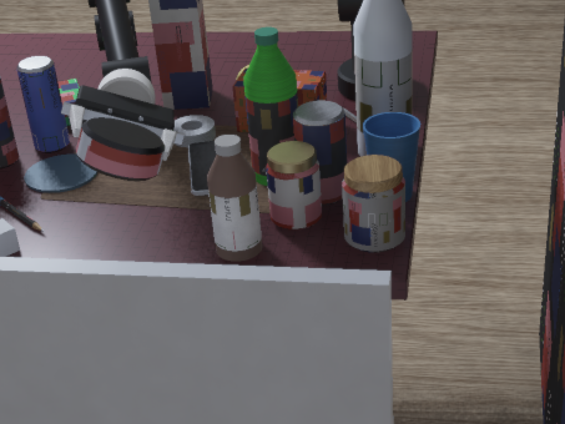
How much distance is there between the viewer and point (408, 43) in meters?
1.411

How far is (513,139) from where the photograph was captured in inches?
114.07

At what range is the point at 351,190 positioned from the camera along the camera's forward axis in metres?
1.265

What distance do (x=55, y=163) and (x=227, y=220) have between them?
38.3cm

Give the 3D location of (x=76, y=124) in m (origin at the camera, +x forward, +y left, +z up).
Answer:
(1.085, 0.208, 0.089)

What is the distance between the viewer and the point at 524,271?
2374 millimetres

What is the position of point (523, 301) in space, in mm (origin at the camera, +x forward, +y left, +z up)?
(2280, -512, -190)

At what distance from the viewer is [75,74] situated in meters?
1.824

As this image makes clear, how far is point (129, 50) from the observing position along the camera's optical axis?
132.6 cm

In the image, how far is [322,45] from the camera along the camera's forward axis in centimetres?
185.1

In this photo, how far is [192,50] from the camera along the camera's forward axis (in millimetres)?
1624

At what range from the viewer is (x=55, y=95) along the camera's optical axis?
1544mm

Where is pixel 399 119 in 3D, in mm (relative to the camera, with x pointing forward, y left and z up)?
(1385, -150, 119)

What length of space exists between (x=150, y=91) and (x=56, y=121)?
39.5 centimetres
